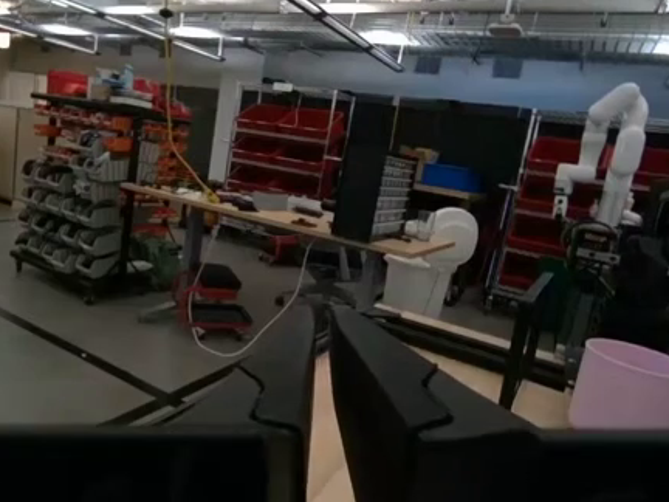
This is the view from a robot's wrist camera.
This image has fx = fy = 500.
Work out how far the surface at (x=369, y=261) is from the camera's viewpoint. Measure in cm.
Answer: I'd say 297 centimetres.
Depth-wise, the surface at (x=637, y=2) or the surface at (x=161, y=68): which comes first?
Answer: The surface at (x=637, y=2) sits closer.
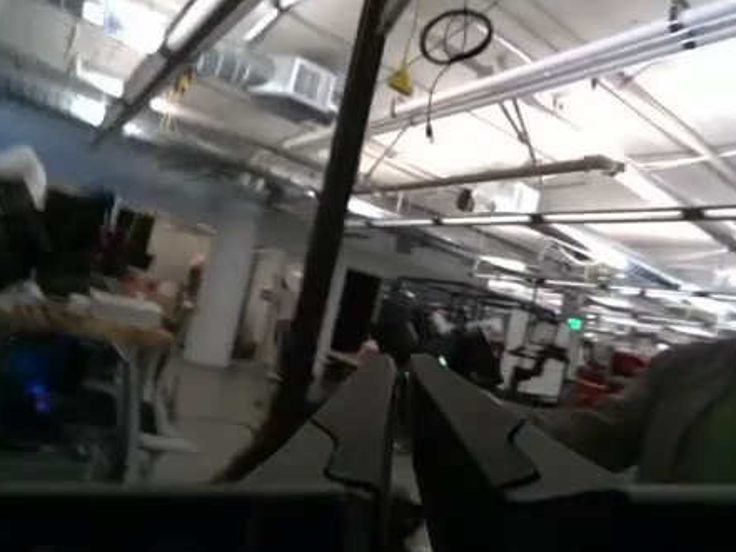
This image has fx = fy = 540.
Work out how far the surface at (x=710, y=484) is from the camera's viewpoint. Measure in cm.
Answer: I'd say 67 centimetres.
